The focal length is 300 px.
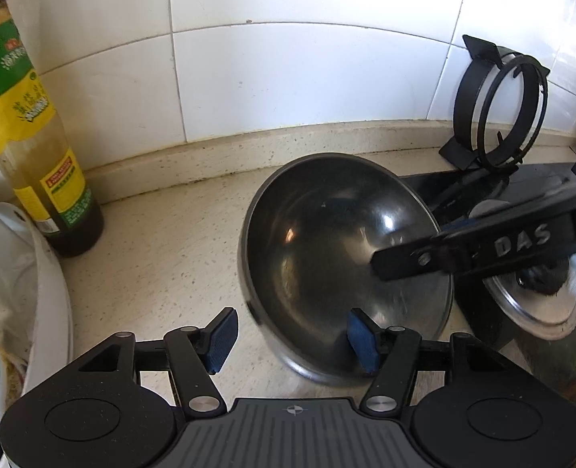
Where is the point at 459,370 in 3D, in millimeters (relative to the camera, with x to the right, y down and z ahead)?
(47, 37, 66)

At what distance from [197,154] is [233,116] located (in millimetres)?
56

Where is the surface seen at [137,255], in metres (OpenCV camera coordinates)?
(-0.142, 0.020, 0.258)

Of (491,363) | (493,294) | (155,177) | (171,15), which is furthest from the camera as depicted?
(155,177)

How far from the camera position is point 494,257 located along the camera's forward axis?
87 millimetres

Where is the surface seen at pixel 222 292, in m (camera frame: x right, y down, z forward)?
(-0.055, 0.049, 0.241)

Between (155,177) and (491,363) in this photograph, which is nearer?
(491,363)

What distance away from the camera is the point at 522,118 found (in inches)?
14.57

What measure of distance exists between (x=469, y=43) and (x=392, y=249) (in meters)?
0.34

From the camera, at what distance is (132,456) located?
0.04 m

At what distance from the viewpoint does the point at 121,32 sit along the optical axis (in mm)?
184

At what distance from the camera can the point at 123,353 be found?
7.5 cm

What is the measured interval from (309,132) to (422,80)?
172 millimetres

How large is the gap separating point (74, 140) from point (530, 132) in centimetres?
66.4

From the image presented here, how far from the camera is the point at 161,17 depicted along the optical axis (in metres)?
0.19

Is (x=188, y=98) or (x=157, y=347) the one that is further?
(x=188, y=98)

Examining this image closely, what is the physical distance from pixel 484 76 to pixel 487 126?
16.2 cm

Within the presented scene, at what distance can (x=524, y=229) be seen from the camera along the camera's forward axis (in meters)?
0.08

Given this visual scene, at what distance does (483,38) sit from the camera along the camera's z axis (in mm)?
279

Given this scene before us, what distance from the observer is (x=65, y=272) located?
0.780ft

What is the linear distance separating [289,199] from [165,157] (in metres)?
0.19

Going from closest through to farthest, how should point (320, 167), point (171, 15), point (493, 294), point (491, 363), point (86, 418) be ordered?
point (86, 418) → point (491, 363) → point (320, 167) → point (171, 15) → point (493, 294)

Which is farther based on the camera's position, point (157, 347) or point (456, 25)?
point (456, 25)
